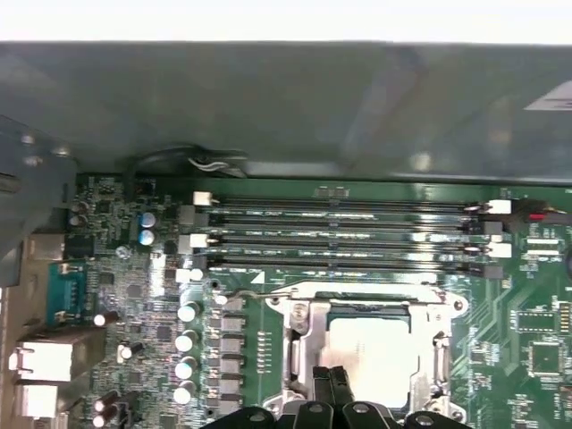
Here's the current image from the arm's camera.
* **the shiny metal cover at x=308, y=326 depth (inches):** 6.9
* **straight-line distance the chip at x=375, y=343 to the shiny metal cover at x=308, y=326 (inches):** 1.3
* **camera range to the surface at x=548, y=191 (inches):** 7.2
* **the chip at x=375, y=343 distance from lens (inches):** 6.8
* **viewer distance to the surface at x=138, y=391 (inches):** 7.2
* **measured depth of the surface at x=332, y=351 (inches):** 6.8
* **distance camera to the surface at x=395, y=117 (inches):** 3.8
